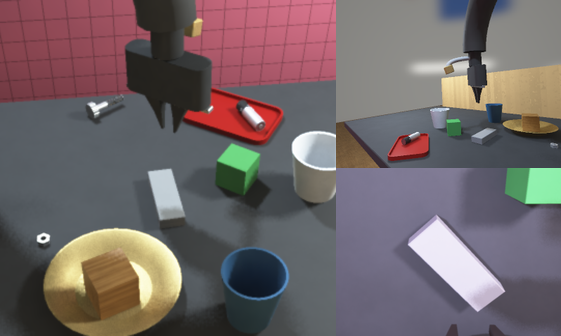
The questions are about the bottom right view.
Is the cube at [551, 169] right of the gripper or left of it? right
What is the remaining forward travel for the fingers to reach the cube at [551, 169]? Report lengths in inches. approximately 2.9 in
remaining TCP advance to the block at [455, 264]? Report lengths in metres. approximately 0.105 m
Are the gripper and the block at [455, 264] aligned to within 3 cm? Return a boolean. true
